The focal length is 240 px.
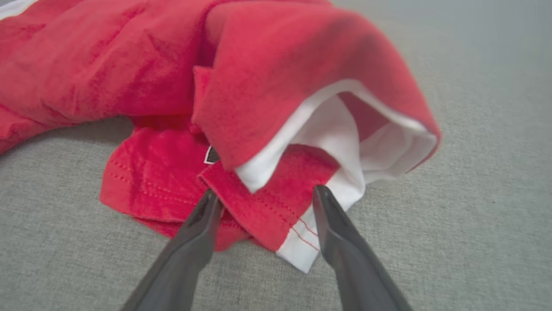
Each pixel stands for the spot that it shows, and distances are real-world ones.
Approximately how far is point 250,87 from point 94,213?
11.5cm

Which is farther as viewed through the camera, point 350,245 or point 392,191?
point 392,191

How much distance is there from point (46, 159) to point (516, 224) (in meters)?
0.28

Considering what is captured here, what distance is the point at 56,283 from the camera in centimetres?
10.6

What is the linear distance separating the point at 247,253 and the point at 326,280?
0.04 metres

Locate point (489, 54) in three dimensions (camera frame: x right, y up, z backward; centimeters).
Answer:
(23.1, 11.0, -26.4)

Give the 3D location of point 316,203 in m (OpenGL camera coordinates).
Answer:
(0.016, -0.019, -0.100)

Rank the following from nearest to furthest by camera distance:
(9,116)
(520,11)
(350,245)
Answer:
(350,245) < (9,116) < (520,11)

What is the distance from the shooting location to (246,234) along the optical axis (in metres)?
0.12

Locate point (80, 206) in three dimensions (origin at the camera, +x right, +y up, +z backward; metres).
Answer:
(-0.104, -0.027, -0.124)

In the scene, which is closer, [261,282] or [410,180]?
[261,282]

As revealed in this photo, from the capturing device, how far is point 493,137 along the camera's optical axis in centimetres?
17.9

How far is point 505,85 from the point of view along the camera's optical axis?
22.5 centimetres

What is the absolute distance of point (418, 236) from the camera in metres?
0.13

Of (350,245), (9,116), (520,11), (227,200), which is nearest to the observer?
(350,245)

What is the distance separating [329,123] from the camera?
101mm

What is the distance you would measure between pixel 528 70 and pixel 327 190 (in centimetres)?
30.0

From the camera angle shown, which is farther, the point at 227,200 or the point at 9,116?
the point at 9,116

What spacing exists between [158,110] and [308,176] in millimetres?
80

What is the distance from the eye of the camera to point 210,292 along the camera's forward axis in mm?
109

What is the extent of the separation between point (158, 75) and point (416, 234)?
14.8cm

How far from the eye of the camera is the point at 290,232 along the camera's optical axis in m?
0.11

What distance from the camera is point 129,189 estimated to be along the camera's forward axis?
4.23 inches
